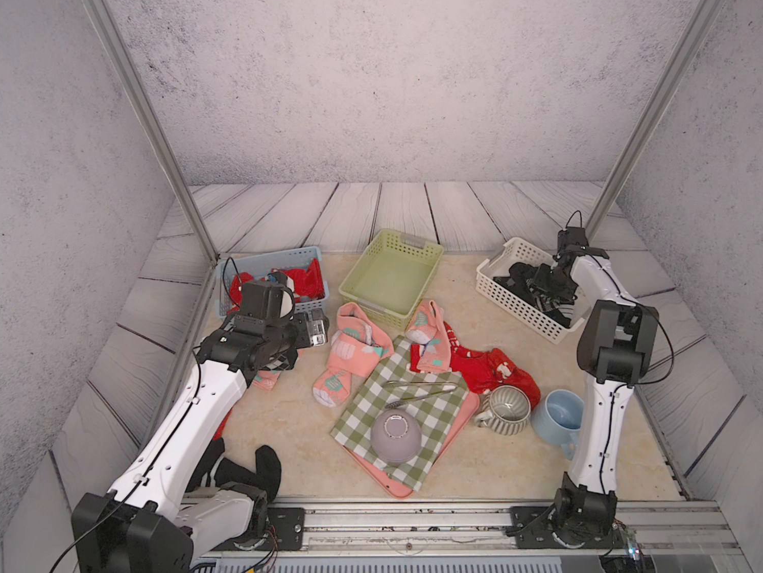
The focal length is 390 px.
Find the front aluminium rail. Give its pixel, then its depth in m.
(358, 525), 0.760 m
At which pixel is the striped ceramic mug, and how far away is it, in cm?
(506, 409), 90.0 cm
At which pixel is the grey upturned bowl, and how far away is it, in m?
(396, 435), 0.798 m
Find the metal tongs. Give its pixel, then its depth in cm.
(437, 388), 93.2 cm
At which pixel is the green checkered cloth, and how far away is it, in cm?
(435, 398), 91.4 cm
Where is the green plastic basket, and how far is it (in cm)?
(389, 273), 119.6 cm
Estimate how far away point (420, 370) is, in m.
0.951
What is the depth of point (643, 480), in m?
0.810
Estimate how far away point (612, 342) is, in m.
0.630
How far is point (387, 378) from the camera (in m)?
0.941
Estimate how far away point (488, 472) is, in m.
0.820
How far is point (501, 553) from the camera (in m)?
0.726
